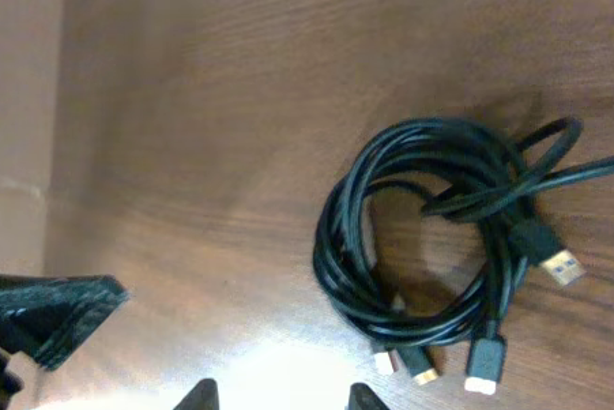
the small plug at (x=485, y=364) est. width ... 0.015 m
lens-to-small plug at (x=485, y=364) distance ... 0.205 m
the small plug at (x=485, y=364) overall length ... 0.026 m
